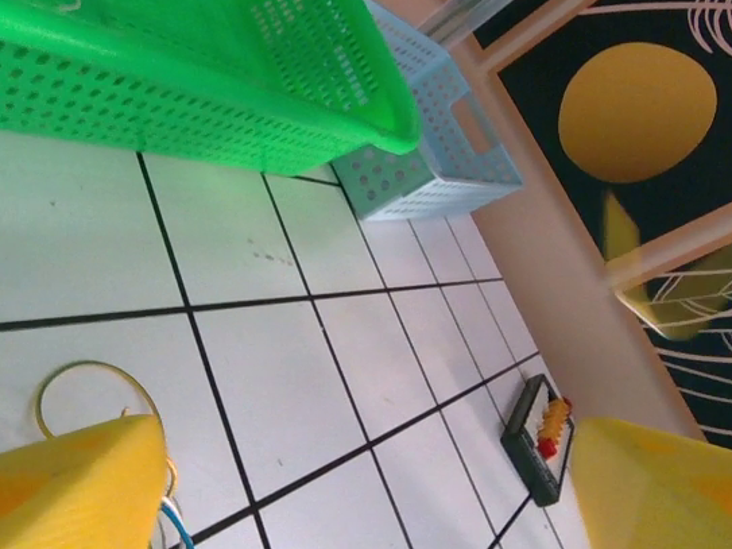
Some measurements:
fingertip-to-green basket near <224, 43> displacement: left: 11 cm / up: 3 cm / forward: 37 cm
the blue basket near <444, 178> left/right of gripper: right
remaining end effector advance to the blue basket near <444, 178>: 33 cm
